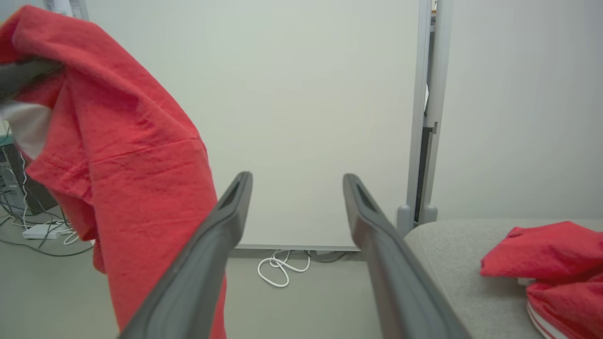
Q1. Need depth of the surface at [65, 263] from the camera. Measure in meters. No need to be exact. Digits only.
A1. 0.94

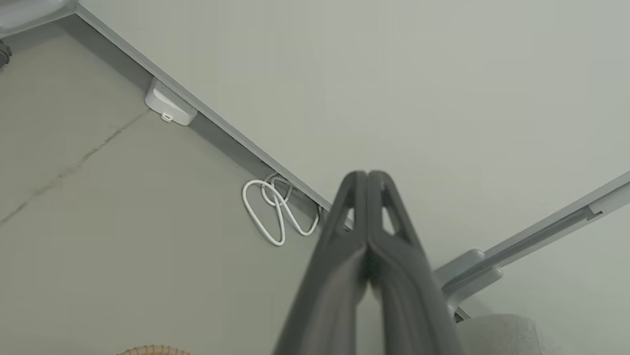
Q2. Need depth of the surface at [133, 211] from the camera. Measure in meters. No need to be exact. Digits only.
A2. 0.68

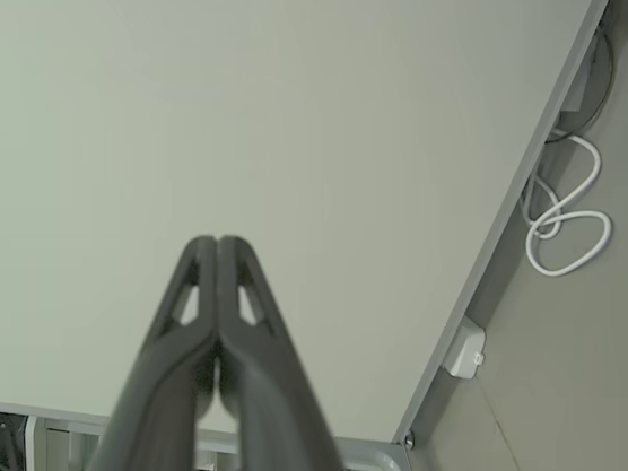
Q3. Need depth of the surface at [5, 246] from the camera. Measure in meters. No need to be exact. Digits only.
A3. 0.76

